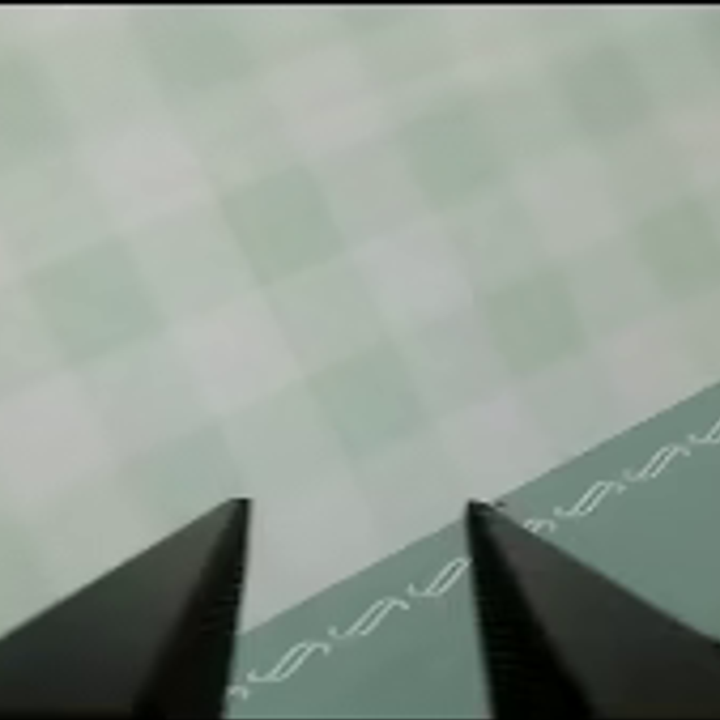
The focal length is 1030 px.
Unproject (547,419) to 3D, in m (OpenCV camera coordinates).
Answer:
(0.077, 0.025, 0.419)

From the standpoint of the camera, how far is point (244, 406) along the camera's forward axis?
39.0cm

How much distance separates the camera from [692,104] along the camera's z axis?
1.487 feet

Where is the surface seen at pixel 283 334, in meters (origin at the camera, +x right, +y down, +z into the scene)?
(-0.030, -0.010, 0.396)

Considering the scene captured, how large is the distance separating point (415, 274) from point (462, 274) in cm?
2.0

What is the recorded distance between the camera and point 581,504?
0.419m

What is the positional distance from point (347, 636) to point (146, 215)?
7.00 inches

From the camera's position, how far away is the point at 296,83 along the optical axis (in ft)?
1.336

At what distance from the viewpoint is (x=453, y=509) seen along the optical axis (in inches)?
15.99

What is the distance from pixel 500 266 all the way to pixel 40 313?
182mm

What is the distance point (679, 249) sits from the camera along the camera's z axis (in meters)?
0.443

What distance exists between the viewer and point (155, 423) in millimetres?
381

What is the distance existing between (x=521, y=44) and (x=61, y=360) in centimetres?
23.0

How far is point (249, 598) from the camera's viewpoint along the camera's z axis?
0.384 metres

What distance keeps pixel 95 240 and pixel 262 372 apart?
0.258 ft

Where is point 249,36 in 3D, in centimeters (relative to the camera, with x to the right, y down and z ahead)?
(-4.3, -12.7, 40.4)

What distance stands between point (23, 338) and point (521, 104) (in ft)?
0.731

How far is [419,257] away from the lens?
16.24 inches
